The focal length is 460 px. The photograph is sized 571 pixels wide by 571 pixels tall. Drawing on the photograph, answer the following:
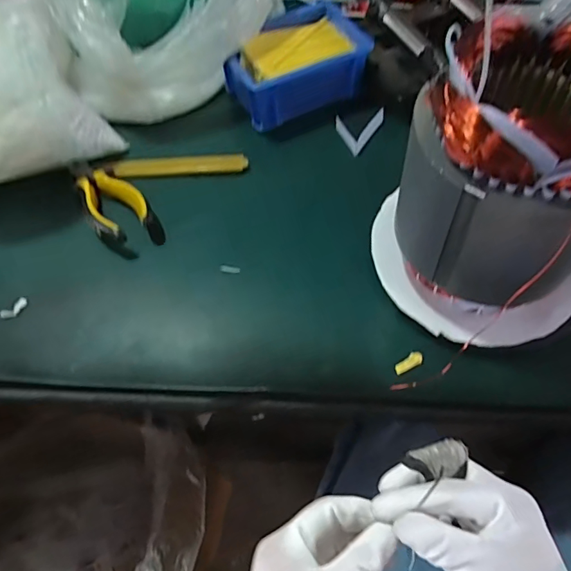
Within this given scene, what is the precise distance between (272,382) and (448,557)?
192 millimetres

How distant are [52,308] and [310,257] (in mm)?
229

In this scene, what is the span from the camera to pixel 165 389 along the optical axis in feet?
1.254

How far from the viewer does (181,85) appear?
1.779ft

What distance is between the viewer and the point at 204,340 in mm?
403

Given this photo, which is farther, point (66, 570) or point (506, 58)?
point (66, 570)

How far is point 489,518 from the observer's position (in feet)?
0.804

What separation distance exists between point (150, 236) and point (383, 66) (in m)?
0.323

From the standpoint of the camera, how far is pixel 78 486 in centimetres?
78.6

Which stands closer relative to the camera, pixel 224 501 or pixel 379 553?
pixel 379 553

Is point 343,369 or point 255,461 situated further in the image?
point 255,461

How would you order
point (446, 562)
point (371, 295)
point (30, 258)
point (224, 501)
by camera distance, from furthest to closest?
point (224, 501), point (30, 258), point (371, 295), point (446, 562)

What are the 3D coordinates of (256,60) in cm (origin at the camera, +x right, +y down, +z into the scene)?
(-2.5, -22.5, 52.6)

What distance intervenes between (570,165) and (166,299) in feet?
1.063

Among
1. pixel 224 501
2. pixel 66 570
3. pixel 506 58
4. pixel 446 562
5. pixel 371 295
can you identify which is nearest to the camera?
pixel 446 562

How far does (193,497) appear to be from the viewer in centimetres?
60.8

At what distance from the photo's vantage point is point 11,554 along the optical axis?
699mm

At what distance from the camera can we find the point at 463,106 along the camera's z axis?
0.285 meters

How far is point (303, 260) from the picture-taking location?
0.435 metres

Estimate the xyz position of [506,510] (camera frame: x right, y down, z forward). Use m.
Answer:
(0.132, 0.134, 0.245)

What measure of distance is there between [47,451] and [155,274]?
1.730 ft

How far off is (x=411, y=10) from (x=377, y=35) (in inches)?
3.54

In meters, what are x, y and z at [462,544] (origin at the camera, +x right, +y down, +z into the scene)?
(0.103, 0.152, 0.239)
